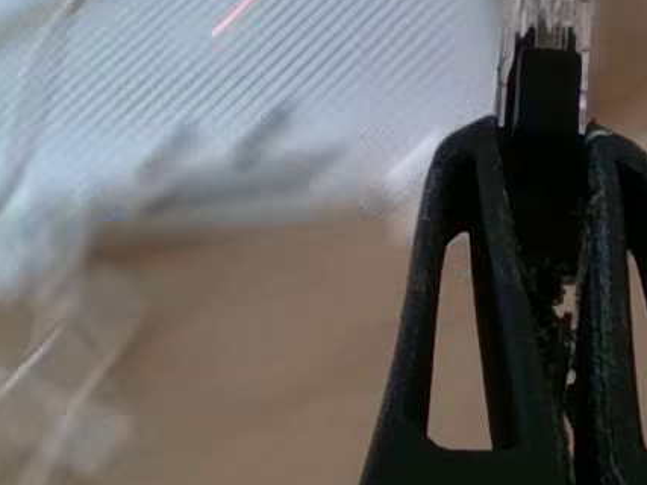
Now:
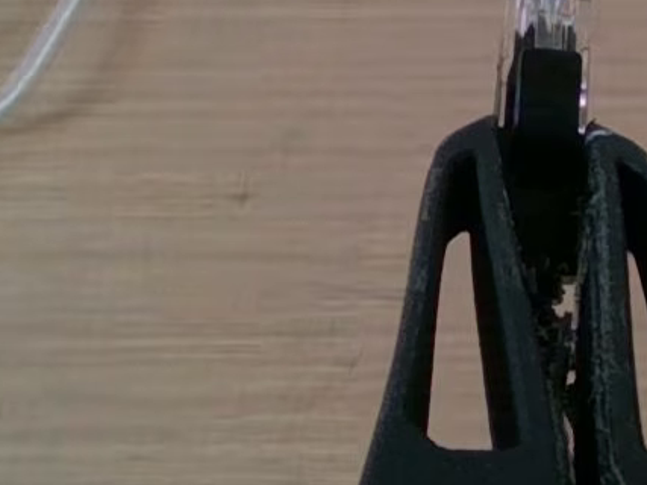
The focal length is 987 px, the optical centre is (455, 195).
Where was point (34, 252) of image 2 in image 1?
out of view
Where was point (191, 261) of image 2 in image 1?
out of view
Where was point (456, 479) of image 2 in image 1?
on the gripper
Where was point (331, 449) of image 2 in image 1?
out of view
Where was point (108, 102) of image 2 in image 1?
out of view
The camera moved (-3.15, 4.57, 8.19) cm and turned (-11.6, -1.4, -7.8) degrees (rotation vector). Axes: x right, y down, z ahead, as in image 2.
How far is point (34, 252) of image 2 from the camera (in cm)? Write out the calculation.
Match in image 1: out of view, so can't triangulate
Depth ≈ 22.3 cm
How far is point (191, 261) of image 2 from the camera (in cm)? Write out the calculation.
Match in image 1: out of view, so can't triangulate
Depth ≈ 22.1 cm
